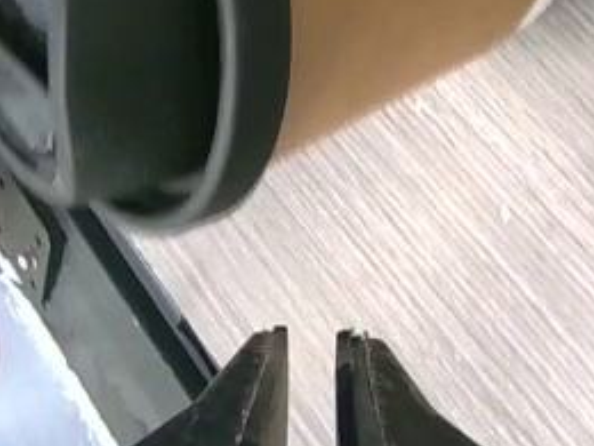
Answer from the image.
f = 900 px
which nearer the spot at (231,35) vs the spot at (515,108) ... The spot at (231,35).
which nearer the spot at (138,330) vs the spot at (119,44) ... The spot at (119,44).
which nearer the spot at (190,113) vs the spot at (151,357) ... The spot at (190,113).
